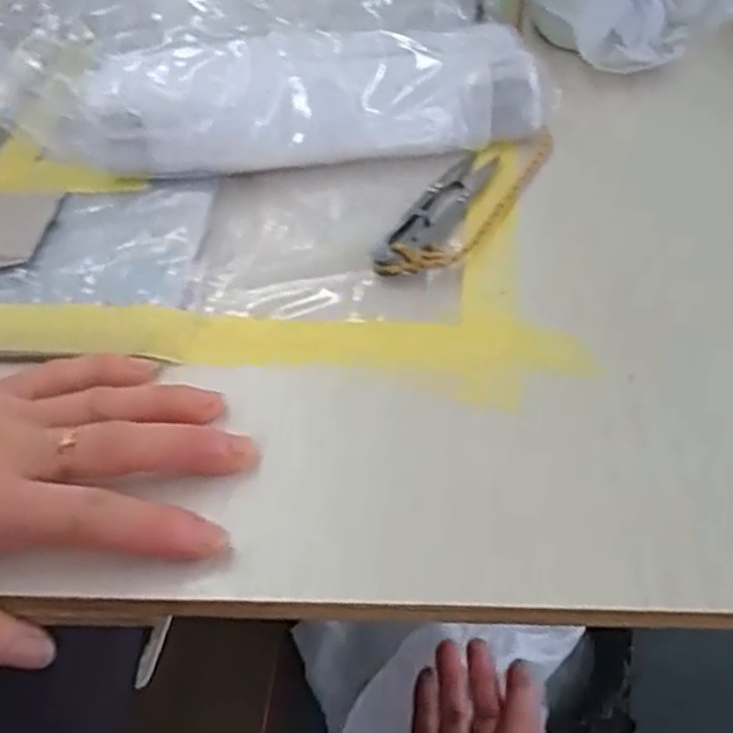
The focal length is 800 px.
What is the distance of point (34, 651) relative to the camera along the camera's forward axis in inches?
10.92

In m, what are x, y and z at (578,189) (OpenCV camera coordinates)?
(0.114, -0.097, 0.420)

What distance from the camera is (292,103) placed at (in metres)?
0.378

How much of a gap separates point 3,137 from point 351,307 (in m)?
0.213

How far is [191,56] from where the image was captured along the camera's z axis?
0.389 meters

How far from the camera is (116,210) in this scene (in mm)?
376

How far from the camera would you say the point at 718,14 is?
0.441m

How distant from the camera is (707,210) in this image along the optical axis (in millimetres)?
400

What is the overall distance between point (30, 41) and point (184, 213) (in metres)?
0.132

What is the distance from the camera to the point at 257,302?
0.342 m

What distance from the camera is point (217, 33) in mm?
394

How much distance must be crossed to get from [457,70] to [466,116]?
0.026 metres

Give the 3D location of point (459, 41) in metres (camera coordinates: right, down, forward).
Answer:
(0.050, -0.176, 0.413)

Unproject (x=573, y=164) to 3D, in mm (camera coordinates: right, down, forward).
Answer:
(114, -112, 426)

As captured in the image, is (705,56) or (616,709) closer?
(705,56)

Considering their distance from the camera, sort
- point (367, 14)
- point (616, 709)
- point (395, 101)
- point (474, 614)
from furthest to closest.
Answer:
1. point (616, 709)
2. point (367, 14)
3. point (395, 101)
4. point (474, 614)

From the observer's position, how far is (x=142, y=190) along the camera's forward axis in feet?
1.260

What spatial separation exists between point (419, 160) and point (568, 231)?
8.8cm

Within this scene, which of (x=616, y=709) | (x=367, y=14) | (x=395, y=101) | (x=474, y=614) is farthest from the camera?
(x=616, y=709)

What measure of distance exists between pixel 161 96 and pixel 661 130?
265 mm

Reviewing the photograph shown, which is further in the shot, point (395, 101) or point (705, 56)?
point (705, 56)

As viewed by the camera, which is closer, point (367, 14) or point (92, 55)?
point (92, 55)

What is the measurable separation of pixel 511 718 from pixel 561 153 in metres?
0.289
